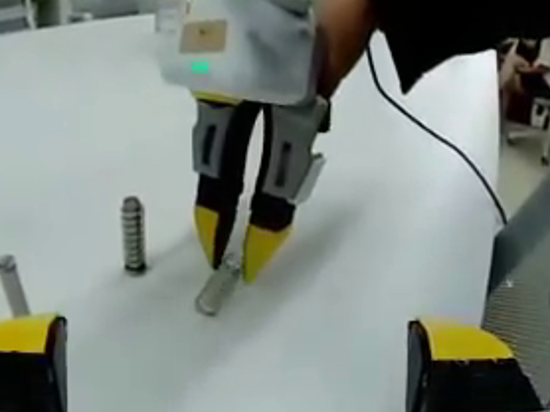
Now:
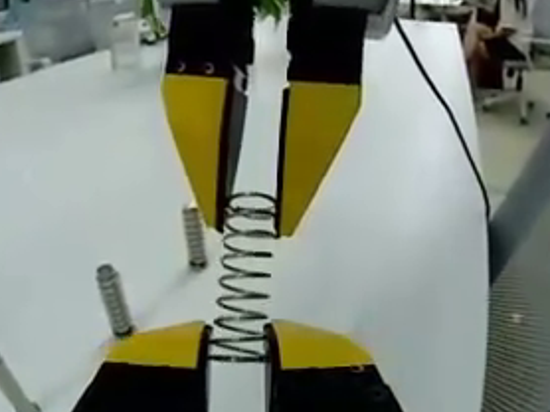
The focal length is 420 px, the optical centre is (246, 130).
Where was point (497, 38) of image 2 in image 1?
[533, 74]
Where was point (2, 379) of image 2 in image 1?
[11, 287]
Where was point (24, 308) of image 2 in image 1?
[40, 233]
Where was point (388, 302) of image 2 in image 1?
[391, 286]
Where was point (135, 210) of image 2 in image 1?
[162, 163]
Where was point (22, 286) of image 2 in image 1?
[41, 213]
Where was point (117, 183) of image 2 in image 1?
[147, 135]
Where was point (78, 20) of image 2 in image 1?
out of view
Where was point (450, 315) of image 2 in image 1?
[446, 310]
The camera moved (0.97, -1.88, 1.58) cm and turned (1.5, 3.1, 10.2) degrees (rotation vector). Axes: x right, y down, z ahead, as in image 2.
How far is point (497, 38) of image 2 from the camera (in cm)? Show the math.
Match in image 1: (533, 74)
Lens distortion: too large to triangulate
Depth ≈ 261.7 cm
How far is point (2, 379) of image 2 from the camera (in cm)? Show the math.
Match in image 1: (11, 287)
Lens distortion: too large to triangulate
Depth ≈ 16.2 cm
